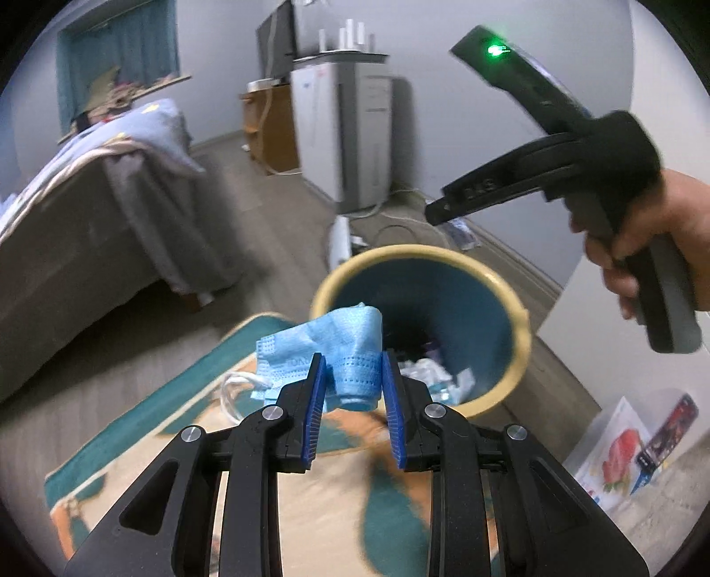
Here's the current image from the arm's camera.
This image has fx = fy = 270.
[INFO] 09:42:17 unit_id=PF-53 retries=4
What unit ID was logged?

The logged unit ID is PF-53.

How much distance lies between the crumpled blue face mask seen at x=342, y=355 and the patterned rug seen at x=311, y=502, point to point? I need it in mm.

168

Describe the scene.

A gripper with blue-lined fingers holds a folded light blue face mask near an open bin with a yellowish rim. A patterned rug lies on the grey wood-look floor, with a bed on the left and a tall white and grey appliance at the back. On the right, a hand holds a black handheld device with a green light.

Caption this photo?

Gripper holding a mask near a bin

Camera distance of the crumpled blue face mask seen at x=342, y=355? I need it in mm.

124

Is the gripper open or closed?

Closed on a blue mask

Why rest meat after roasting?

Resting lets the juices settle back through the meat, so less runs out when it's carved.

